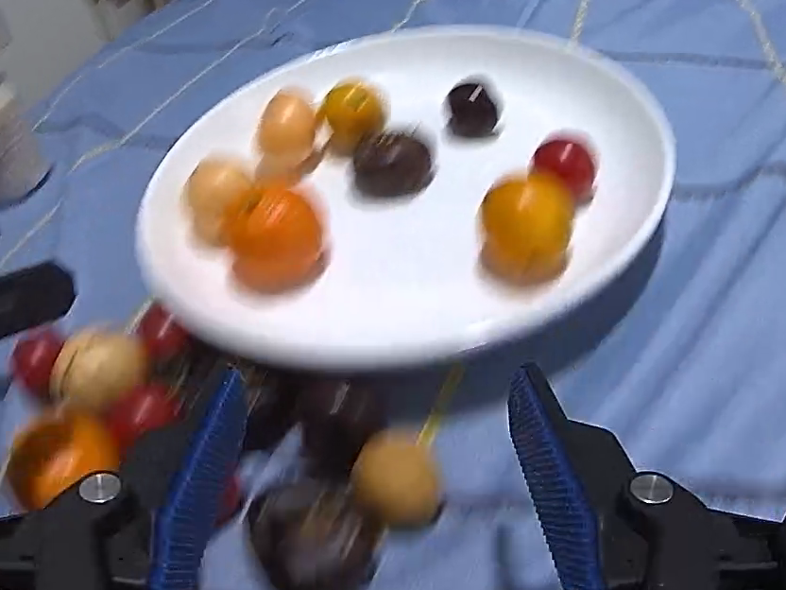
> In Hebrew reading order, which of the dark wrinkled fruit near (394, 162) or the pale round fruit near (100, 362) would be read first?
The dark wrinkled fruit.
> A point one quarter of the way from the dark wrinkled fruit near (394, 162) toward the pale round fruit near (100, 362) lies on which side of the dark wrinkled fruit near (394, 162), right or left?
Left.
